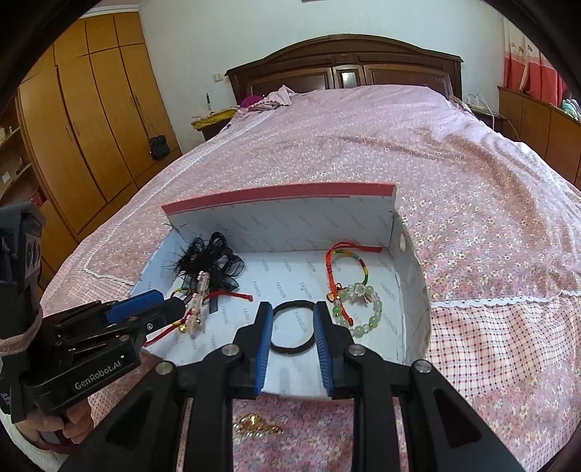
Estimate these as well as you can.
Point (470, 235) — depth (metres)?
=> 0.210 metres.
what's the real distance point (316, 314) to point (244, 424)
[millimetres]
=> 115 millimetres.
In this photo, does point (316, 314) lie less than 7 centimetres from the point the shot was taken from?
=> Nope.
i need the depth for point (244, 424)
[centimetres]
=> 13.3 centimetres.
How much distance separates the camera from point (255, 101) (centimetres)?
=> 132.8 centimetres.
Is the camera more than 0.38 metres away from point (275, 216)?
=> Nope.
